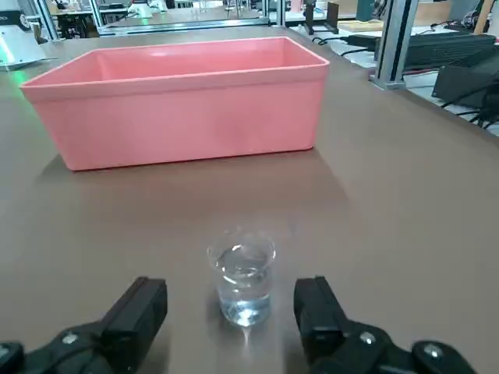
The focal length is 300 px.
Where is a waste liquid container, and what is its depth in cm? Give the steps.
Location: (179, 97)
Edge pixels: (38, 114), (323, 88)
Size in pixels = √((323 − 38)² + (114 − 88)²) = 286 px
Actual size ≈ 30.1 cm
Distance from the camera = focal length × actual size ÷ size in pixels = 300 × 30.1 ÷ 286 = 31.6 cm
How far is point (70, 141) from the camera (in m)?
0.331
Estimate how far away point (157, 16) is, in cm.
263.5
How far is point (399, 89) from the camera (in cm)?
58.0
